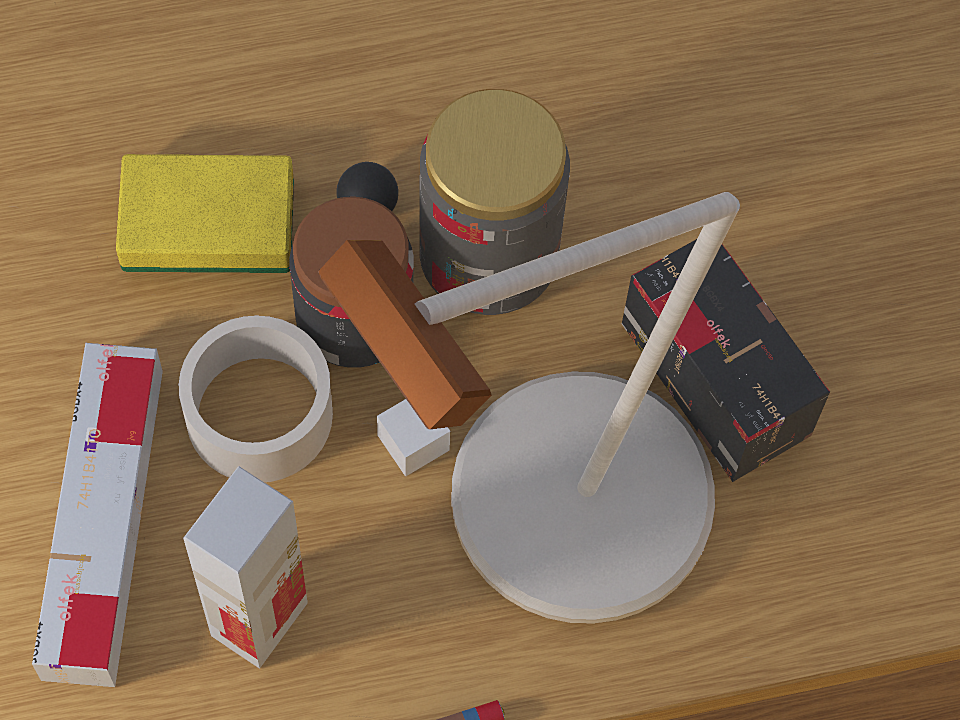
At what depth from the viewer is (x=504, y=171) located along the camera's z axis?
1.328 meters

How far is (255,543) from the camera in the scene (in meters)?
1.193

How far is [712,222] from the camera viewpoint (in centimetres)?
110.3

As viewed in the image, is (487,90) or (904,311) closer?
(487,90)

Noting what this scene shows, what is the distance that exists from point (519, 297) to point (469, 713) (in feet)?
0.874

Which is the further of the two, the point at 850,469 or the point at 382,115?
the point at 382,115

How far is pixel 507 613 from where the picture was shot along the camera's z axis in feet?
4.491

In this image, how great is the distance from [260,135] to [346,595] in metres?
0.322

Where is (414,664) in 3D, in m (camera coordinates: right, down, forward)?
(-0.039, 0.181, 1.355)

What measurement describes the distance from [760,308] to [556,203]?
0.142 meters

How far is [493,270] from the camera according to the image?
138.3 centimetres

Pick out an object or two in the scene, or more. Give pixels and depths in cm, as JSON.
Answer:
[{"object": "jar", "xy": [491, 191], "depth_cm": 132.2}]

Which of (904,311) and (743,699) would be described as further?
(904,311)

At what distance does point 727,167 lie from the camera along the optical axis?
4.906ft

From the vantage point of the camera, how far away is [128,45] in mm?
1521

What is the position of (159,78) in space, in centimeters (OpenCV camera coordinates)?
(-21.3, -18.7, 151.1)

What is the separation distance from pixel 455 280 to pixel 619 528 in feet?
0.604

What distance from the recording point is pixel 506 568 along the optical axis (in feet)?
4.467
